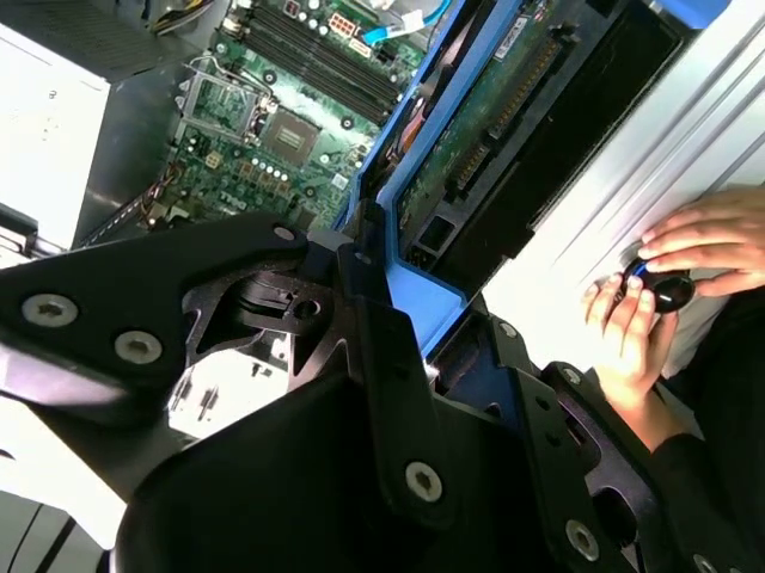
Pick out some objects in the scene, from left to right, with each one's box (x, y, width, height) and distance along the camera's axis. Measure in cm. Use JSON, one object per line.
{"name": "green motherboard", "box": [86, 0, 338, 244], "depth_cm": 40.7}
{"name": "black memory slot", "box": [244, 32, 144, 92], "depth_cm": 39.8}
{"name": "black memory slot", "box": [251, 6, 147, 100], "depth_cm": 37.5}
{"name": "blue cable", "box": [362, 0, 90, 45], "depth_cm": 33.4}
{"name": "green motherboard", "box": [397, 0, 168, 248], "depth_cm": 11.9}
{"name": "black memory slot", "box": [443, 142, 48, 61], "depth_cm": 12.3}
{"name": "black memory slot", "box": [489, 37, 80, 103], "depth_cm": 10.9}

